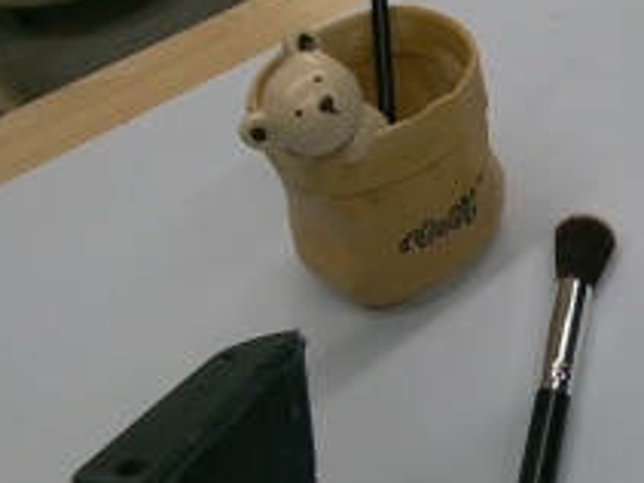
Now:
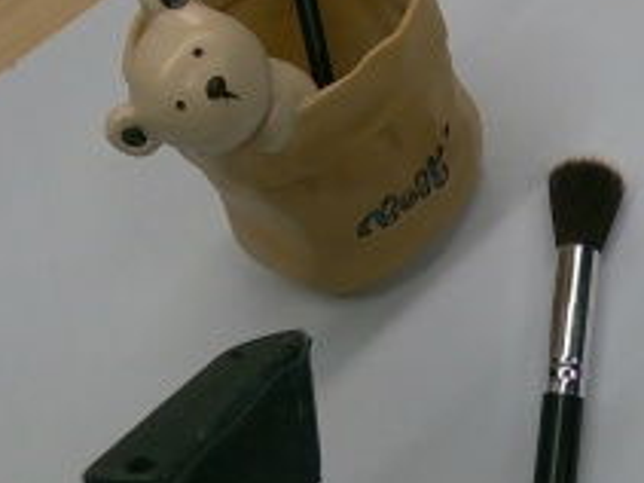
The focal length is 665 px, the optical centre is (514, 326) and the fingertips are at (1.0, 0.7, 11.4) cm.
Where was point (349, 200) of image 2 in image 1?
[398, 217]
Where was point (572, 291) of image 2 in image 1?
[568, 312]
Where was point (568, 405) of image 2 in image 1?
[558, 400]
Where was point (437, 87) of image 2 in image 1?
[476, 142]
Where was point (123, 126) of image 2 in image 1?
[252, 127]
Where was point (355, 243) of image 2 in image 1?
[396, 256]
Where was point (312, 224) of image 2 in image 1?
[366, 234]
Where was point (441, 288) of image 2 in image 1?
[458, 310]
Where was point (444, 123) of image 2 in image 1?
[477, 172]
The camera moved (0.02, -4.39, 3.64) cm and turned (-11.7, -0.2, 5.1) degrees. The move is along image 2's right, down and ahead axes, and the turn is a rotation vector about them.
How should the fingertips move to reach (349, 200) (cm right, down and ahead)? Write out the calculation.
Same point in image 1: (398, 217)
Lens distortion: small
Corrected for the turn = (398, 217) rotated by (11.7, 0.2, -5.1) degrees = (378, 83)
Disparity in y = 83 − 200 = -117 px
Pixels from centre = 83 − 326 = -243 px
Depth = (focal length × move down − pixels from centre × move ahead) ÷ disparity = (665 × (-4.39) − (-243) × 3.64) ÷ (-117) = (-2919.35 − (-884.52)) ÷ (-117) = -2034.83 ÷ (-117) = 17.4 cm
Right of the camera = (x − centre x) × depth ÷ focal length = (349 − 514) × 17.4 ÷ 665 = -4.3 cm
Down from the camera = (y − centre y) × depth ÷ focal length = (200 − 326) × 17.4 ÷ 665 = -3.3 cm
Offset = (right, down, depth) − fingertips = (-4.3, -3.3, 17.4) − (1.0, 0.7, 11.4) = (-5.3, -4.0, 6.0) cm
Between the fingers? no
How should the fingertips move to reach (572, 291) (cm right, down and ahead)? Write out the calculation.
Same point in image 1: (568, 312)
Lens distortion: small
Corrected for the turn = (568, 312) rotated by (11.7, 0.2, -5.1) degrees = (564, 169)
Disparity in y = 169 − 291 = -122 px
Pixels from centre = 169 − 326 = -157 px
Depth = (focal length × move down − pixels from centre × move ahead) ÷ disparity = (665 × (-4.39) − (-157) × 3.64) ÷ (-122) = (-2919.35 − (-571.48)) ÷ (-122) = -2347.87 ÷ (-122) = 19.2 cm
Right of the camera = (x − centre x) × depth ÷ focal length = (572 − 514) × 19.2 ÷ 665 = 1.7 cm
Down from the camera = (y − centre y) × depth ÷ focal length = (291 − 326) × 19.2 ÷ 665 = -1.0 cm
Offset = (right, down, depth) − fingertips = (1.7, -1.0, 19.2) − (1.0, 0.7, 11.4) = (0.7, -1.7, 7.8) cm
Between the fingers? no
